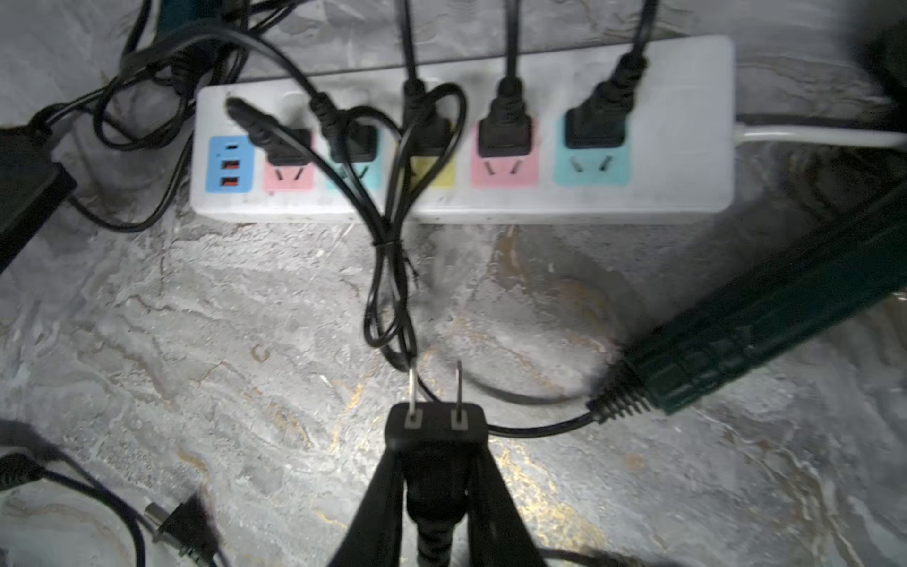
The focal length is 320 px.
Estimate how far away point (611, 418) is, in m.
0.176
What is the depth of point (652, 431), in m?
0.171
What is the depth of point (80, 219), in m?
0.259
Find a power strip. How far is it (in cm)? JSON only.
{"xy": [663, 180], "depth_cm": 15.0}
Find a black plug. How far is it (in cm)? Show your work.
Pixel: (505, 128)
Endpoints: (484, 117), (528, 116)
Apparent size = √((528 − 484)² + (117 − 116)²) = 44 px
True size ≈ 2.0 cm
Depth = focal length × true size ÷ apparent size = 320 × 2.0 ÷ 44 = 14.5 cm
